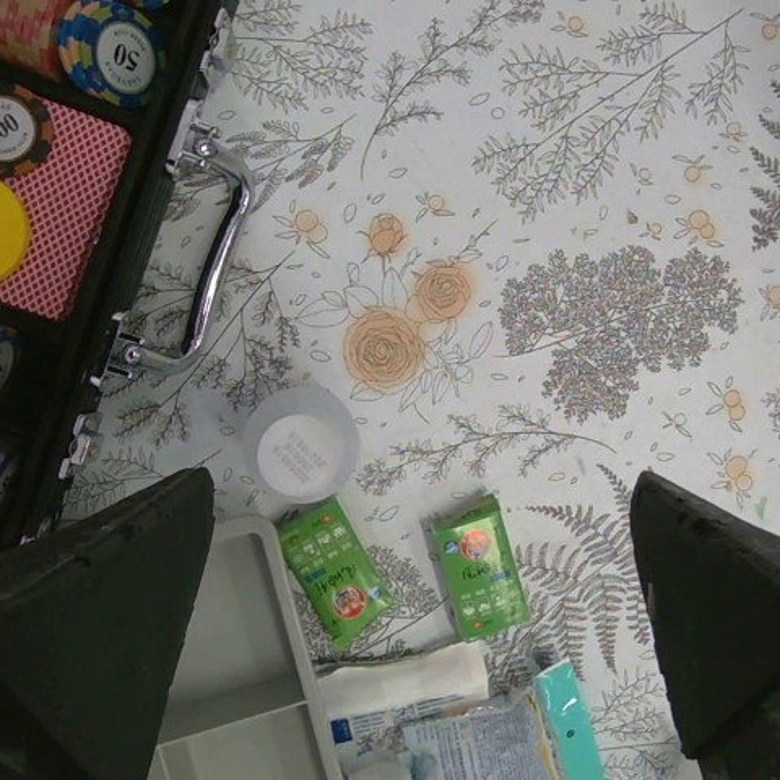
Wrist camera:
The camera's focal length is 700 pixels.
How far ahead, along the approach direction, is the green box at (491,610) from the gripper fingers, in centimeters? 5.7 centimeters or so.
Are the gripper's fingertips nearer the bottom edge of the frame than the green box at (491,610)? No.
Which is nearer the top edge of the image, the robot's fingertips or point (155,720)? The robot's fingertips are closer to the top edge than point (155,720).
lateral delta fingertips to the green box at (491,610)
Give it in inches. Just about 1.3 inches to the right.
